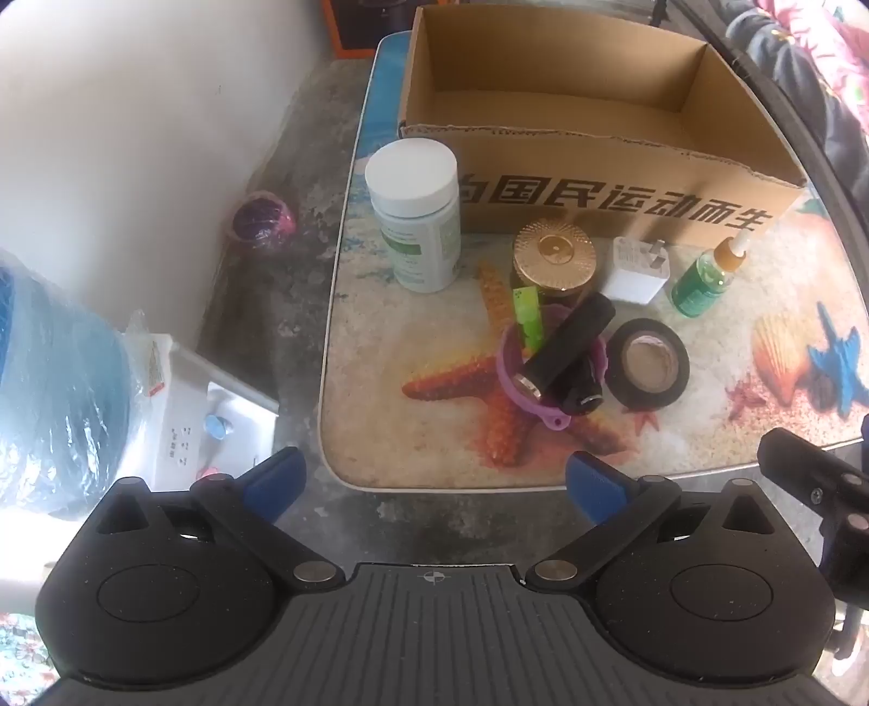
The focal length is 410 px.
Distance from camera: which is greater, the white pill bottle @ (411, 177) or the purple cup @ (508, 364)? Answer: the purple cup
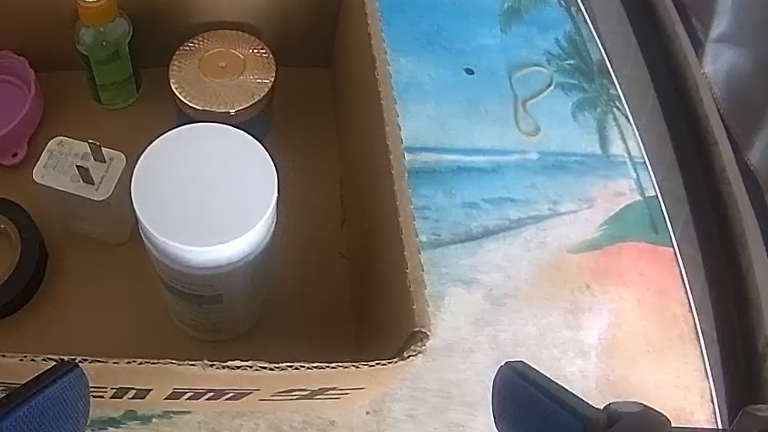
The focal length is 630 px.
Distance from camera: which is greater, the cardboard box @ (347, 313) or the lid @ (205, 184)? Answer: the cardboard box
